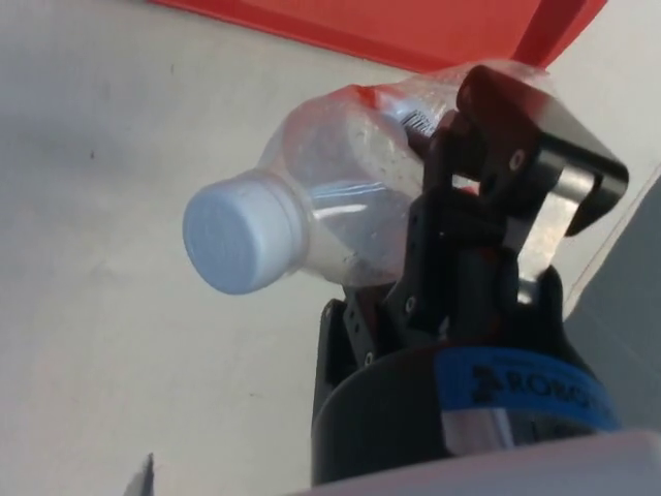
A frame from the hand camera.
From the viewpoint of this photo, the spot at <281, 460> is 66.2 cm away.
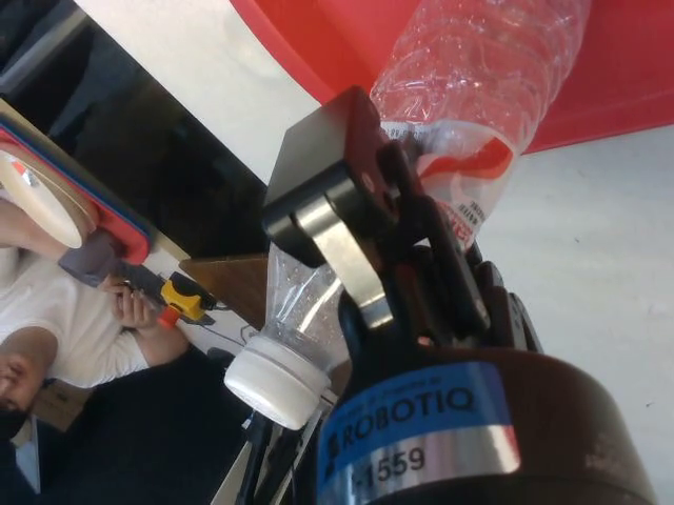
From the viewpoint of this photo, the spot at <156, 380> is 243.6 cm away.
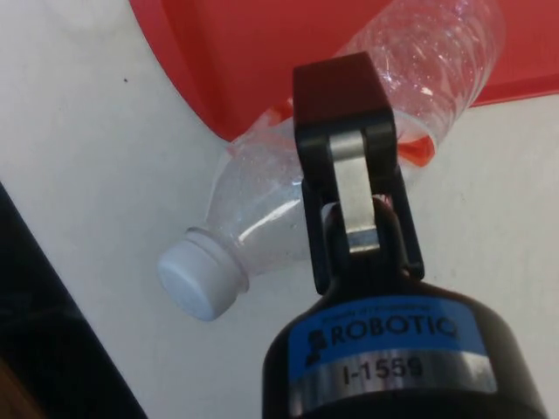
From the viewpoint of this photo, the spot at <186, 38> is 38.8 cm away.
